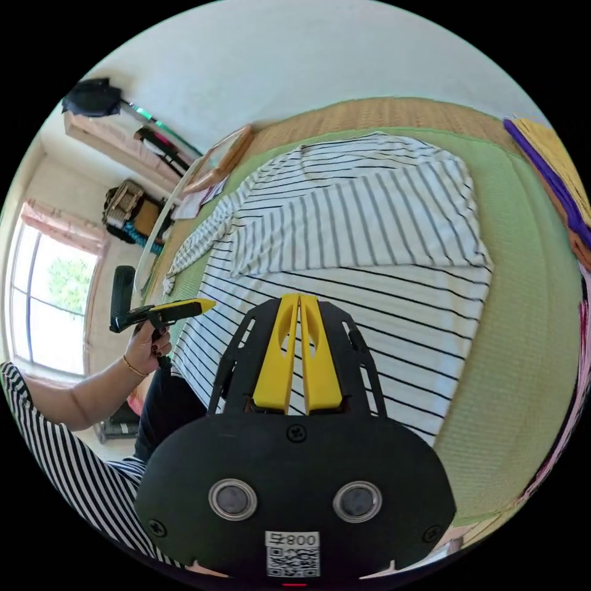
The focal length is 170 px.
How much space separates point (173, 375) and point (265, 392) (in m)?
0.599

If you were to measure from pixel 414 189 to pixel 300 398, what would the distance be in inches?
16.67

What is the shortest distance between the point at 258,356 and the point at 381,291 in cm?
21.9

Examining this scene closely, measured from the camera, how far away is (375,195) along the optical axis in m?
0.279

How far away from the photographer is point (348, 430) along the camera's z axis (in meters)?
0.045

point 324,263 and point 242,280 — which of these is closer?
point 324,263

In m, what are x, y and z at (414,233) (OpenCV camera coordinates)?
(0.189, -0.106, 0.232)

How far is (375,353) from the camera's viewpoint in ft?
0.726

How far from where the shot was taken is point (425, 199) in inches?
9.02

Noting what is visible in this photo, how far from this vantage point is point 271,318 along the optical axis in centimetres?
9.5

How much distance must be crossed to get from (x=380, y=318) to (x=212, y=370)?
38.2 cm

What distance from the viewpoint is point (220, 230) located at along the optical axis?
1.602 ft

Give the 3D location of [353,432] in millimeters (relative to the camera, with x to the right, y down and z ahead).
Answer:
(18, 43, 44)

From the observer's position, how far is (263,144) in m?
0.567

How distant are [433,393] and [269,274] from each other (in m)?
0.353

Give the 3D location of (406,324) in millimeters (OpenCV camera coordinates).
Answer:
(150, 34, 210)

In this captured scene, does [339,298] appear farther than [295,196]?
No

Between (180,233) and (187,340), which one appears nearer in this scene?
(187,340)

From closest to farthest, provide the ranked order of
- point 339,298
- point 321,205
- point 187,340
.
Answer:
point 339,298, point 321,205, point 187,340

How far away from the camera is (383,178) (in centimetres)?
27.7

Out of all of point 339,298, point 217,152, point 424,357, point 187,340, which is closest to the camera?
point 424,357

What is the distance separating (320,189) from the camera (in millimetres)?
347

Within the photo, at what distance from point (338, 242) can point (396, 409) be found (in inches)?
10.96
